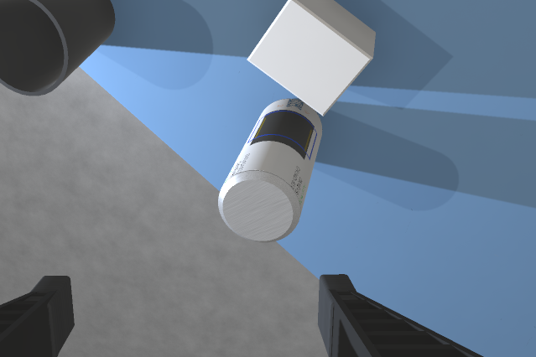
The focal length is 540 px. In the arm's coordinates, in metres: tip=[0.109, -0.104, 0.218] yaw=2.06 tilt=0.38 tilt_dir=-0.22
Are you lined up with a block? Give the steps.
Block: pixel (314, 51)
Going straight down, the gripper lands at: (305, 60)
Gap right in the picture ≈ 0.006 m
Gap up in the picture ≈ 0.006 m
Picture right, in the arm's axes = (cos(yaw), sin(yaw)) = (cos(2.06), sin(2.06)) = (-0.470, 0.883)
Picture up, in the arm's axes = (-sin(yaw), cos(yaw)) = (-0.883, -0.470)
Move = gap right · picture right + gap up · picture up = 0.006 · (-0.470, 0.883) + 0.006 · (-0.883, -0.470) = (-0.008, 0.002) m
Target = tip + move = (0.109, -0.104) + (-0.008, 0.002) = (0.101, -0.102) m
Distance to move = √((-0.008)² + 0.002²) = 0.008 m
Lined up (within 0.02 m)? 0.008 < 0.02, so yes
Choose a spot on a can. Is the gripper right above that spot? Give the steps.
Can: pixel (272, 173)
Going straight down, the gripper lands at: (305, 60)
Gap right in the picture ≈ -0.008 m
Gap up in the picture ≈ -0.052 m
Picture right, in the arm's axes = (cos(yaw), sin(yaw)) = (cos(2.06), sin(2.06)) = (-0.470, 0.883)
Picture up, in the arm's axes = (-sin(yaw), cos(yaw)) = (-0.883, -0.470)
Move = gap right · picture right + gap up · picture up = -0.008 · (-0.470, 0.883) + (-0.052) · (-0.883, -0.470) = (0.050, 0.017) m
Target = tip + move = (0.109, -0.104) + (0.050, 0.017) = (0.159, -0.087) m
Distance to move = √(0.050² + 0.017²) = 0.053 m
Lined up (within 0.02 m)? 0.053 ≥ 0.02, so no
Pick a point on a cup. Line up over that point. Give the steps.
Cup: pixel (35, 40)
Going straight down, the gripper lands at: (305, 60)
Gap right in the picture ≈ -0.212 m
Gap up in the picture ≈ -0.005 m (as if seen from straight overhead; perspective puts the point's pixel above the landing spot)
Picture right, in the arm's axes = (cos(yaw), sin(yaw)) = (cos(2.06), sin(2.06)) = (-0.470, 0.883)
Picture up, in the arm's axes = (-sin(yaw), cos(yaw)) = (-0.883, -0.470)
Move = gap right · picture right + gap up · picture up = -0.212 · (-0.470, 0.883) + (-0.005) · (-0.883, -0.470) = (0.104, -0.185) m
Target = tip + move = (0.109, -0.104) + (0.104, -0.185) = (0.213, -0.289) m
Distance to move = √(0.104² + (-0.185)²) = 0.212 m
Lined up already (within 0.02 m)? 0.212 ≥ 0.02, so no
